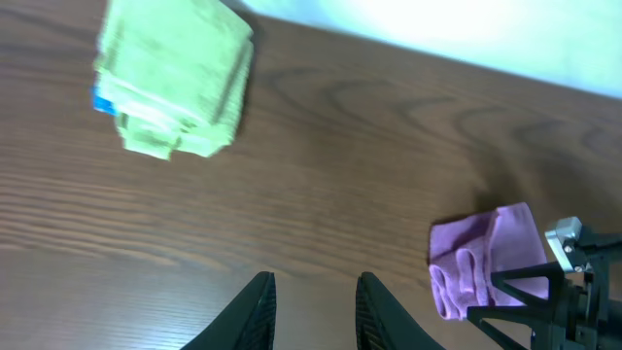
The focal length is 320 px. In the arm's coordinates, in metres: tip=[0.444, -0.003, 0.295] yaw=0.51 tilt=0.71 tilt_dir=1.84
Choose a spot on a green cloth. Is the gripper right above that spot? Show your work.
Green cloth: at (173, 59)
Spot straight below the gripper: (259, 258)
Offset right in the picture ≈ -0.098 m
Offset up in the picture ≈ 0.189 m
Picture right, in the arm's axes = (cos(yaw), sin(yaw)) = (cos(0.51), sin(0.51)) = (0.873, 0.488)
Picture up, in the arm's axes = (-sin(yaw), cos(yaw)) = (-0.488, 0.873)
Move = offset right × picture right + offset up × picture up = -0.098 × (0.873, 0.488) + 0.189 × (-0.488, 0.873) = (-0.178, 0.117) m
New position = tip + move = (0.444, -0.003) + (-0.178, 0.117) = (0.266, 0.114) m
Length of the move = √((-0.178)² + 0.117²) = 0.213 m
Lined up (within 0.02 m)? 0.213 ≥ 0.02, so no
